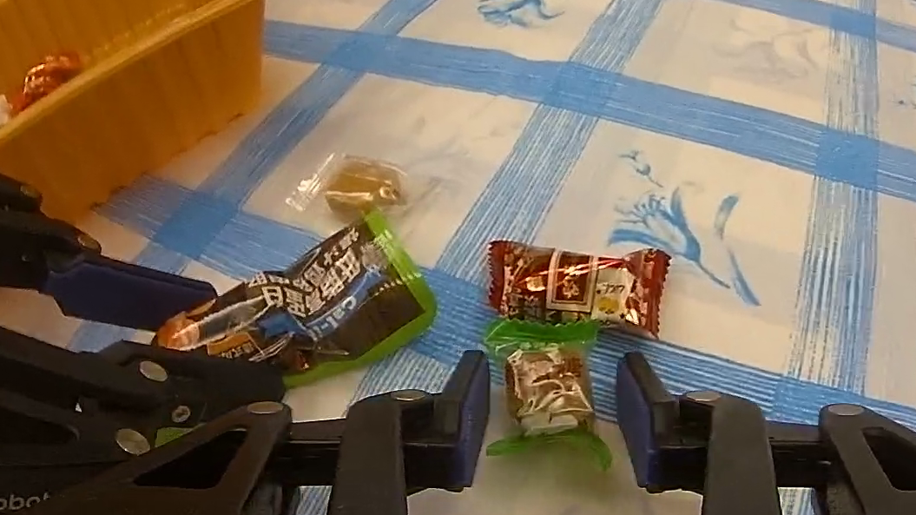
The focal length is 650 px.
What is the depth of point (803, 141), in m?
0.235
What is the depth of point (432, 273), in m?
0.198
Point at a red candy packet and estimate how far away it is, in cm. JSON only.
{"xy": [537, 283], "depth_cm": 17.5}
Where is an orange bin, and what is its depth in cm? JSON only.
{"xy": [155, 1], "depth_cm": 33.1}
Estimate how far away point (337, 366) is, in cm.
16.9
